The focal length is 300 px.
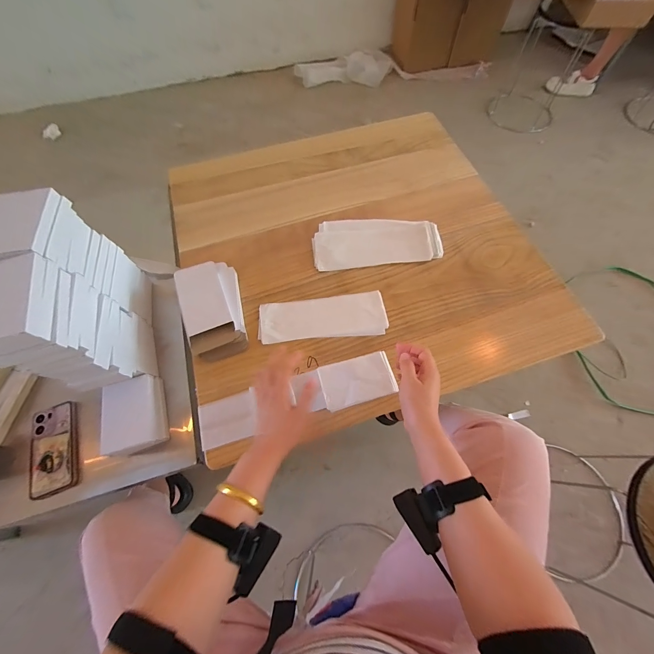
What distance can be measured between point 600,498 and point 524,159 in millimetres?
1550

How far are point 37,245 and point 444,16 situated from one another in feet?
7.474

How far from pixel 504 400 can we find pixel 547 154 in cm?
135.2

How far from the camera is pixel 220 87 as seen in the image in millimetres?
1865

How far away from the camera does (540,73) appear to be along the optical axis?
1.818 m

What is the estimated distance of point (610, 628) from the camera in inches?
30.01

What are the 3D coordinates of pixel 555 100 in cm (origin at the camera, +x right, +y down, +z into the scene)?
(134.0, -132.4, 174.4)

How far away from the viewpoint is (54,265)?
1.427 feet

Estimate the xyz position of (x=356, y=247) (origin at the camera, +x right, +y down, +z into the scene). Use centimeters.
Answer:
(6.4, -17.4, 65.1)

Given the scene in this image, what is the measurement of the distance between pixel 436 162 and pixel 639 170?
143.1 cm

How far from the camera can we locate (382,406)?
519mm

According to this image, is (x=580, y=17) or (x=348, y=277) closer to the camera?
(x=348, y=277)

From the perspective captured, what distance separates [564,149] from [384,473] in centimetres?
180.3

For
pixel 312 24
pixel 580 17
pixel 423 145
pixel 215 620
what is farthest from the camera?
pixel 312 24

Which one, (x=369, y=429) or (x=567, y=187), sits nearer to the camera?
(x=369, y=429)

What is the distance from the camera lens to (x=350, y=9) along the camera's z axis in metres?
1.759

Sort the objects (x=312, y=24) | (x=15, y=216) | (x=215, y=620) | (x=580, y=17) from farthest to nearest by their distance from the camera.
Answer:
(x=312, y=24)
(x=580, y=17)
(x=15, y=216)
(x=215, y=620)

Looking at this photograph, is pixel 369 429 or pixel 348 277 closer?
pixel 348 277

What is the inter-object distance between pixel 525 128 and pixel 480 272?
5.384 feet

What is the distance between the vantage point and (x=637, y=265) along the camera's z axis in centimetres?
142.6

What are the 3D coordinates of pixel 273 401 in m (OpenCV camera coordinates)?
(-0.078, 0.109, 0.435)

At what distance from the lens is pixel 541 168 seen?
155.0 cm

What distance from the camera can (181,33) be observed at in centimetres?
170.8
